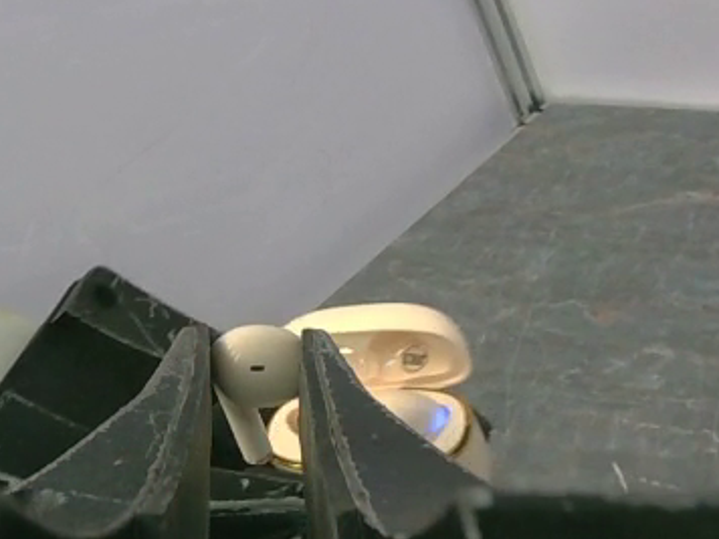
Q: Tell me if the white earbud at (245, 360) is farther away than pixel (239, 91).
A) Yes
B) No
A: B
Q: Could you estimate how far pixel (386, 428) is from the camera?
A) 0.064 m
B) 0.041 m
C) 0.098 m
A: C
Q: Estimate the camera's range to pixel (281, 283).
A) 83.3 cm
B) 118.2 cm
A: A
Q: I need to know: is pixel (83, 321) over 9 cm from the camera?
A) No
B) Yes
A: B
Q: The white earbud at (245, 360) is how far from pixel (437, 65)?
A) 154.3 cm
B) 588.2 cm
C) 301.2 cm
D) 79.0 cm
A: D
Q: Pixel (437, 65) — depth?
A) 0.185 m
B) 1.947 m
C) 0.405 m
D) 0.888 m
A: D
